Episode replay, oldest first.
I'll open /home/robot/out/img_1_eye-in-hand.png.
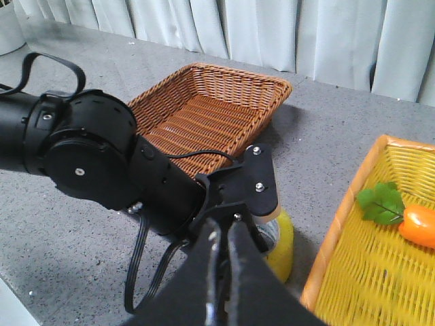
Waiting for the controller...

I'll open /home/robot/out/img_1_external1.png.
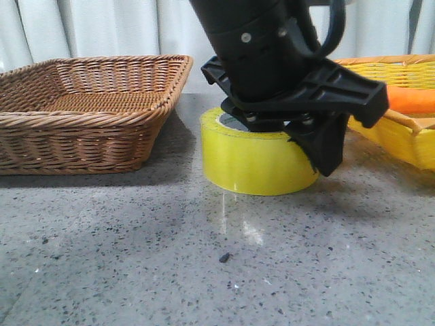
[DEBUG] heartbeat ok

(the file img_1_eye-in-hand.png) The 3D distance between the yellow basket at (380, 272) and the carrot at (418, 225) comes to 0.06 m.
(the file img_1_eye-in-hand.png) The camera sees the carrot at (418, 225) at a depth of 0.36 m.
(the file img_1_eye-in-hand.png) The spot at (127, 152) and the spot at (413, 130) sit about 0.48 m from each other.
